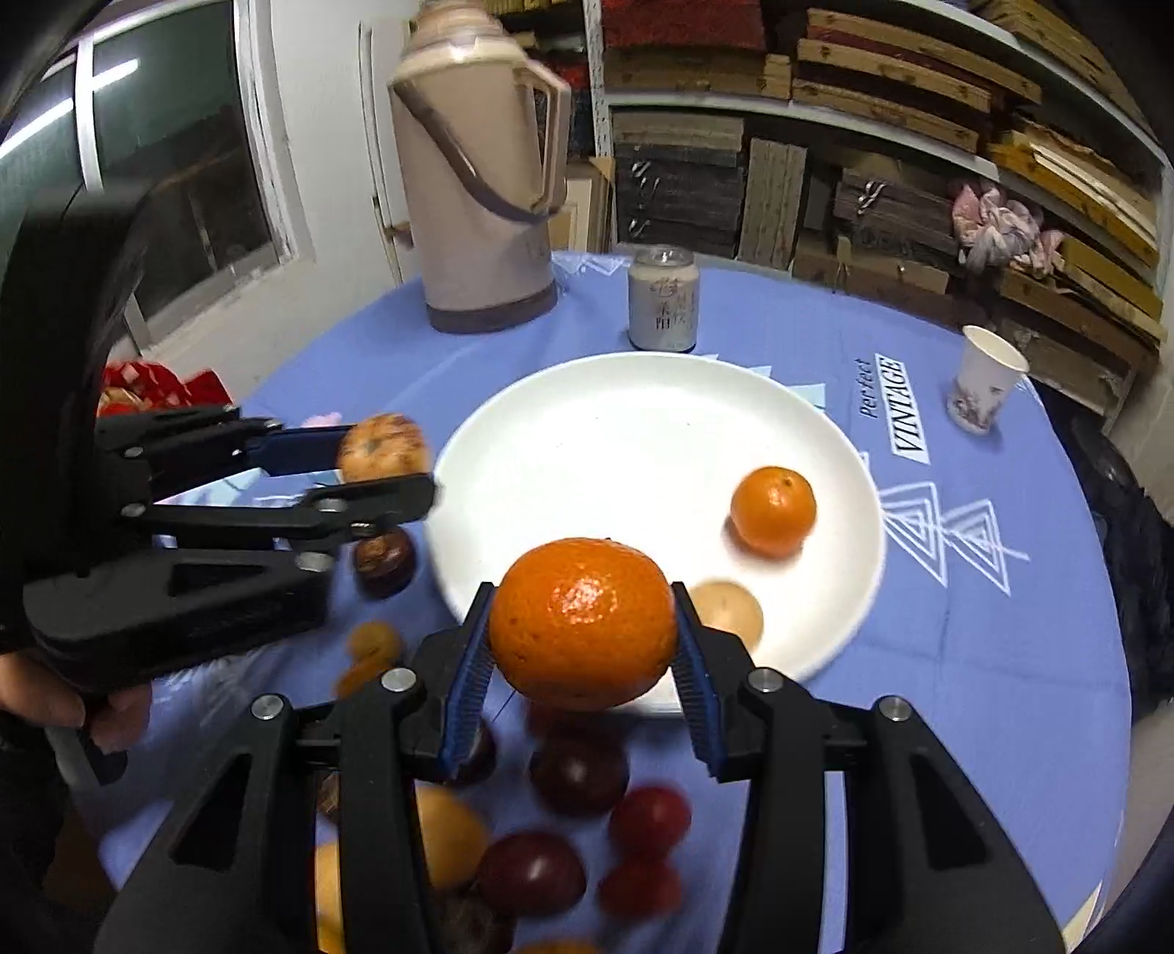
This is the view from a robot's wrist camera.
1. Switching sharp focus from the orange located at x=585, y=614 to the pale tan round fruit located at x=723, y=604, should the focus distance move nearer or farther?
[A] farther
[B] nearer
A
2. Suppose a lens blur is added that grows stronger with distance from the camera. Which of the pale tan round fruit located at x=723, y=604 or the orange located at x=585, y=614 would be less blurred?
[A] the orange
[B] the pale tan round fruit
A
